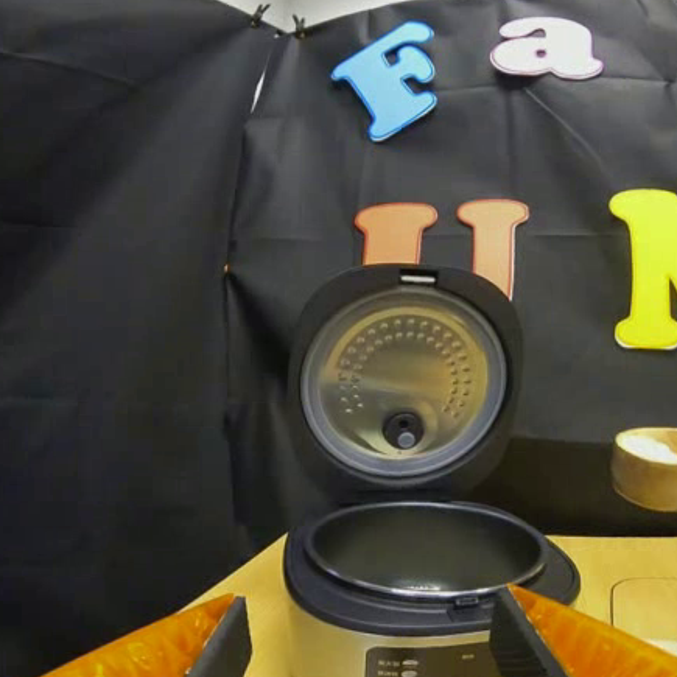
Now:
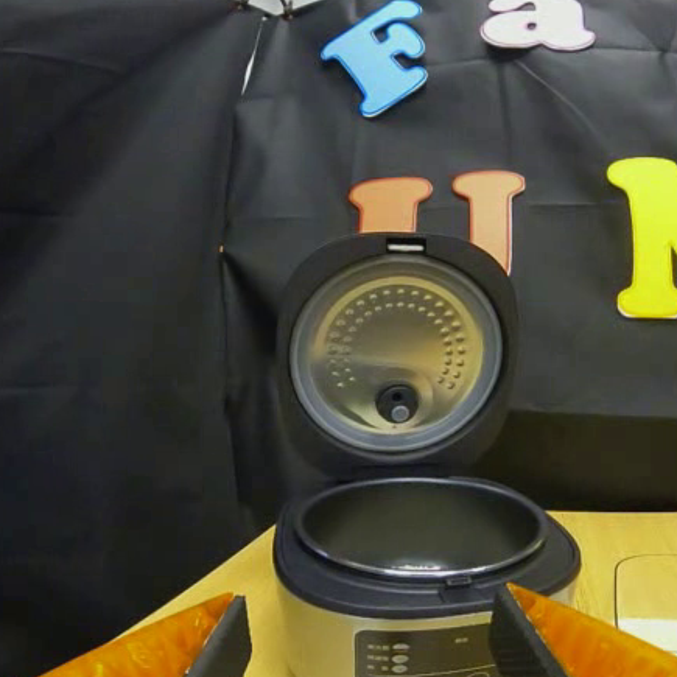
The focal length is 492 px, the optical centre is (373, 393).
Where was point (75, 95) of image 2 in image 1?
[88, 106]
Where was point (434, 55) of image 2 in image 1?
[444, 80]
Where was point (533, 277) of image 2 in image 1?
[534, 306]
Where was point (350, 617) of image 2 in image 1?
[359, 633]
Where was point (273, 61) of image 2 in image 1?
[283, 80]
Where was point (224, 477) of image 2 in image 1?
[222, 495]
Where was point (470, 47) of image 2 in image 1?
[480, 73]
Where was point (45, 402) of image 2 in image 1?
[47, 413]
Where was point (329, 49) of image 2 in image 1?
[339, 70]
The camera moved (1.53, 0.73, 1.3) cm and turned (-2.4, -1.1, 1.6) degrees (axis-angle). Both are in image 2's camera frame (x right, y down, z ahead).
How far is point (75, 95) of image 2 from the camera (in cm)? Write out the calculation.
Match in image 1: (88, 106)
Lens distortion: too large to triangulate
Estimated depth ~ 62.4 cm
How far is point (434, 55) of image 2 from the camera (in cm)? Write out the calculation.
Match in image 1: (444, 80)
Lens distortion: too large to triangulate
Estimated depth ~ 73.2 cm
